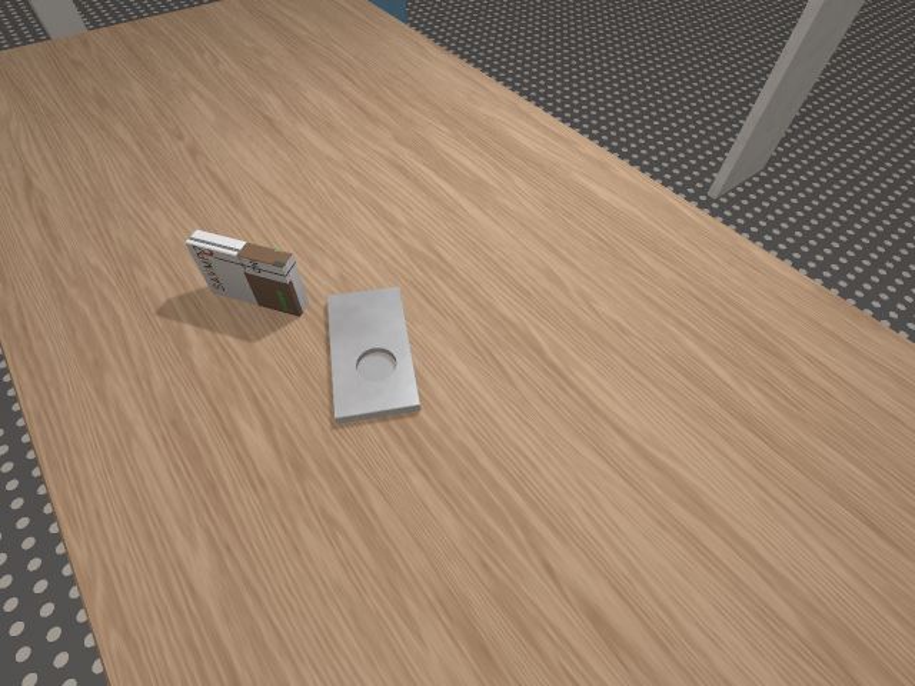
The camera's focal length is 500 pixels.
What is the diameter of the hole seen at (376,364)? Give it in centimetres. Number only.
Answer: 3
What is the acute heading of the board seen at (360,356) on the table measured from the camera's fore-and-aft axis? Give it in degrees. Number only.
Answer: 14
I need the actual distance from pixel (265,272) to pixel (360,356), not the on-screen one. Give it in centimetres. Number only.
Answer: 9
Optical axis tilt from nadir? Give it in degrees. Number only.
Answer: 36
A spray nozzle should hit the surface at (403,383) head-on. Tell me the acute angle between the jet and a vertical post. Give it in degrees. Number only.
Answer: 0
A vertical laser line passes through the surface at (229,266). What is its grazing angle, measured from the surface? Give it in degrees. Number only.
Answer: 0
